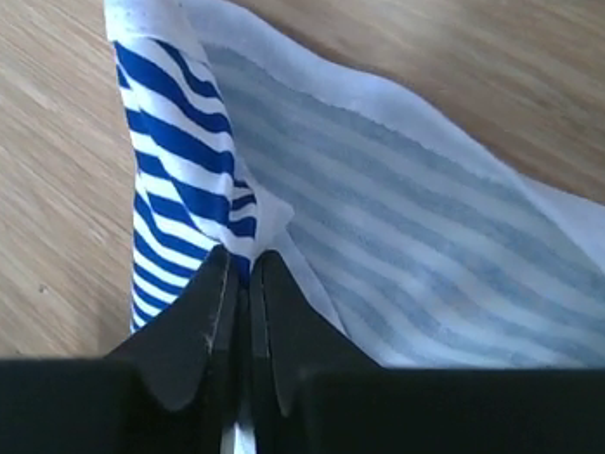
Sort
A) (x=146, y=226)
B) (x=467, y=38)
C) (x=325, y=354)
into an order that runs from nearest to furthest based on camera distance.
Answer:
(x=325, y=354)
(x=467, y=38)
(x=146, y=226)

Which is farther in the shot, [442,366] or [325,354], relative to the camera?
[442,366]

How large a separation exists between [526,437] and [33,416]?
0.078 feet

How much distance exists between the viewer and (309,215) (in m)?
0.170

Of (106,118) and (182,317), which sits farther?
(106,118)

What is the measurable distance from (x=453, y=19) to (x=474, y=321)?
0.067 m

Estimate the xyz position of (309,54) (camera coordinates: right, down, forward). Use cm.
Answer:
(0.2, -3.9, 15.1)

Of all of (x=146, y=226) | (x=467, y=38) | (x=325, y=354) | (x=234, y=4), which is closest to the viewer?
(x=325, y=354)

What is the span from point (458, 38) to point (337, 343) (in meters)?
0.073

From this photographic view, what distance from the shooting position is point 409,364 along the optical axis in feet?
0.565

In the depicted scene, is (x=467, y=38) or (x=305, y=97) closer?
(x=467, y=38)

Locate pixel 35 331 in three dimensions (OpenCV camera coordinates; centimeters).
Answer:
(-11.3, 4.4, 28.4)

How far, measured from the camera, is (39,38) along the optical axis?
8.00 inches

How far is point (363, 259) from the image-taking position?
0.167m

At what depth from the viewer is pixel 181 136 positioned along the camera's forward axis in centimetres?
15.9

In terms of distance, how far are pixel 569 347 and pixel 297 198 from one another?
0.069 m

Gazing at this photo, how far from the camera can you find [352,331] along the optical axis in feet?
0.584

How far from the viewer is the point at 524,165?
138 millimetres

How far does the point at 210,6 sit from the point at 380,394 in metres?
0.139

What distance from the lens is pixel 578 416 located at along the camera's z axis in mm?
35

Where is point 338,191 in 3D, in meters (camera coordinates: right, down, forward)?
(0.008, -0.009, 0.162)

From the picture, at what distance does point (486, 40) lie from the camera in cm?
13.1
